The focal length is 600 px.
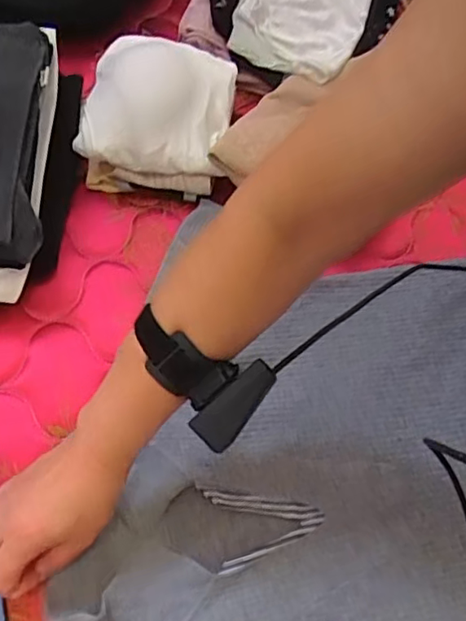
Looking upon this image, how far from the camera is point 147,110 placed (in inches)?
25.17

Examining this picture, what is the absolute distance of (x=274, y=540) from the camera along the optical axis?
0.503 metres

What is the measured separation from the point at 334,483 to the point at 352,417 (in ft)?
0.218

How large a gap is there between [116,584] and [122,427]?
0.454ft

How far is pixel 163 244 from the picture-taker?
0.657 metres

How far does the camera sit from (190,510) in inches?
19.99

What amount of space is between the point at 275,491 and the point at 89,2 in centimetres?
66.8

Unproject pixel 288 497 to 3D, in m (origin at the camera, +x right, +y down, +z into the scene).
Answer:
(0.049, 0.164, 0.522)

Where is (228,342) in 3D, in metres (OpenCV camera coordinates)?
(-0.003, 0.022, 0.403)

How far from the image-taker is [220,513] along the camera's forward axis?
0.509m

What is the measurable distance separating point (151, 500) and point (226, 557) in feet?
0.261

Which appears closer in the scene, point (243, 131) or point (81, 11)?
point (243, 131)

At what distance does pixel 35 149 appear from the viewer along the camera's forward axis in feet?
1.930

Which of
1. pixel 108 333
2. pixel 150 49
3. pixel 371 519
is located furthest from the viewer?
pixel 150 49

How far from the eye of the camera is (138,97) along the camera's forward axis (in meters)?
0.643

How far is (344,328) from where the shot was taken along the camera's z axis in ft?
1.983

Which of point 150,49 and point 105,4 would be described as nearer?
point 150,49

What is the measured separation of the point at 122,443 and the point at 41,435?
16.5 centimetres

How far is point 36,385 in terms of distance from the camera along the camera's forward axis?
0.569m

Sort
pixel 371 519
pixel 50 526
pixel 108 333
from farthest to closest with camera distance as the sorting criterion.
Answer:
pixel 108 333 > pixel 371 519 > pixel 50 526

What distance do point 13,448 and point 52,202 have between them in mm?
270

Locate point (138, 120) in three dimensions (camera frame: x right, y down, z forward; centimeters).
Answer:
(-10.1, -20.2, 63.3)

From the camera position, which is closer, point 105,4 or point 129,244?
point 129,244
